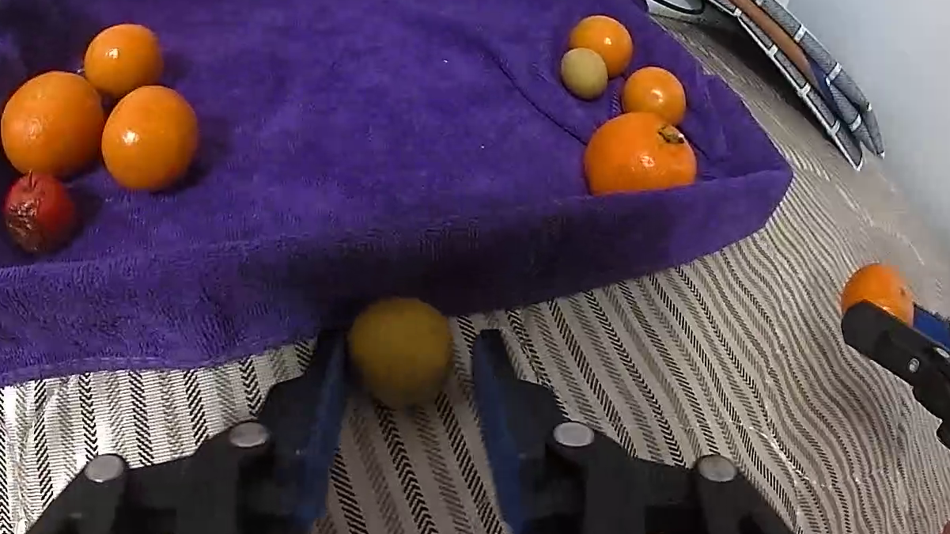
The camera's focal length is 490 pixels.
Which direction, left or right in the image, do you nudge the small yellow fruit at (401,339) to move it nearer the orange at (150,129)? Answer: left
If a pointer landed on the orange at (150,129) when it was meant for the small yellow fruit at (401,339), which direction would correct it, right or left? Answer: right
